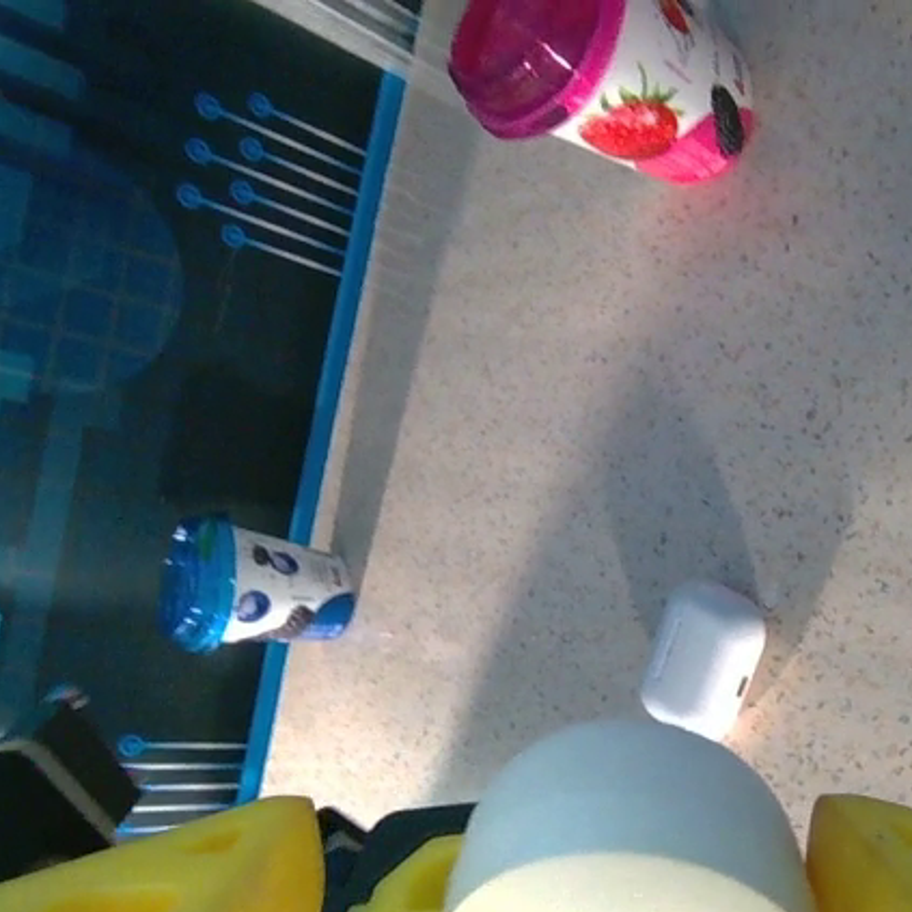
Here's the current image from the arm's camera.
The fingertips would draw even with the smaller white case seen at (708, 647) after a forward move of 19.3 centimeters.
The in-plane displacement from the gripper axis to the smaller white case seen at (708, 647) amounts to 5.6 centimeters right and 10.7 centimeters down.
